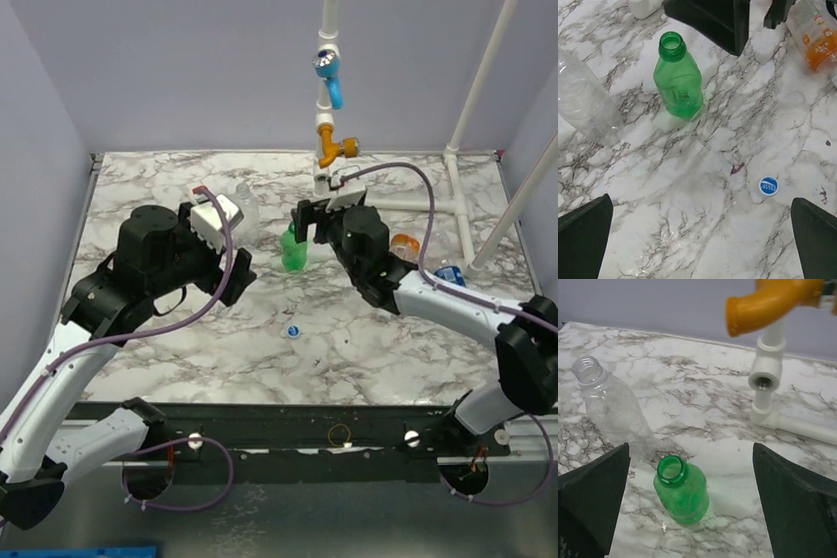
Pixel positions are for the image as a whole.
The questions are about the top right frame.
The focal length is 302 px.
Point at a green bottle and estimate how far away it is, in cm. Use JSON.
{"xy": [678, 76], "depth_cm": 36.3}
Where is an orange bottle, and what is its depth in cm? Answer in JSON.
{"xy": [815, 36], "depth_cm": 45.1}
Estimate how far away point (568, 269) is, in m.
0.105
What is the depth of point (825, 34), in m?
0.444
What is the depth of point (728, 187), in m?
0.448
